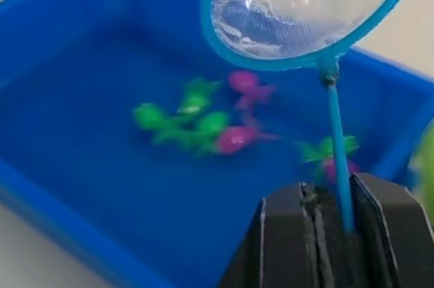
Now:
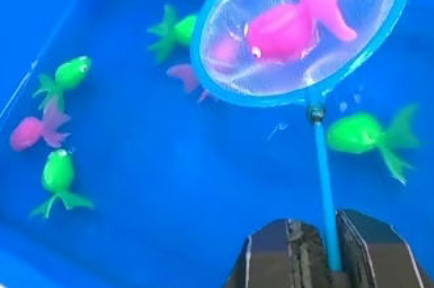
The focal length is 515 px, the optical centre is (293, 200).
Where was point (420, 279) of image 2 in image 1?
on the gripper
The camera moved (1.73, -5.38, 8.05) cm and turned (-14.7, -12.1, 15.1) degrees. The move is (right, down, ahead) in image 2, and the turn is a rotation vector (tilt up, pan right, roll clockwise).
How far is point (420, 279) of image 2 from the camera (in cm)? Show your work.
In image 1: it moves with the camera, so can't triangulate
Estimated depth ≈ 6.8 cm
